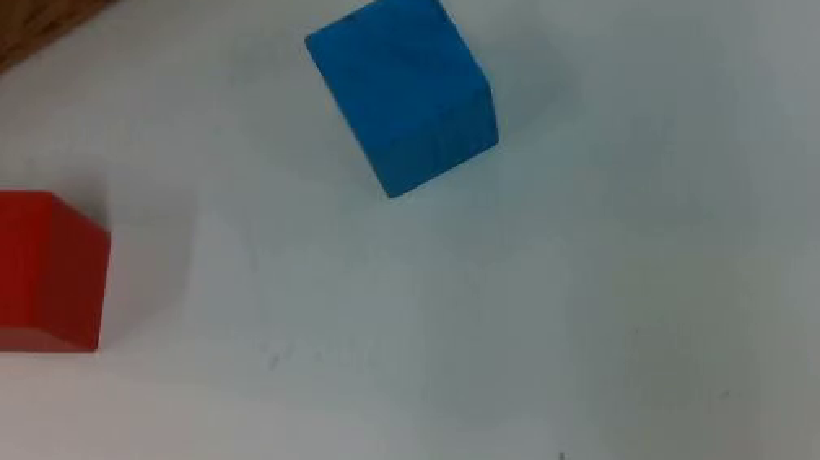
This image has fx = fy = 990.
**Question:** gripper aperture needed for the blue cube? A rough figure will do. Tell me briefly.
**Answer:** 5 cm wide.

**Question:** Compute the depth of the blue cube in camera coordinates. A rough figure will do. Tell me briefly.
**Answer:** Approximately 35 cm.

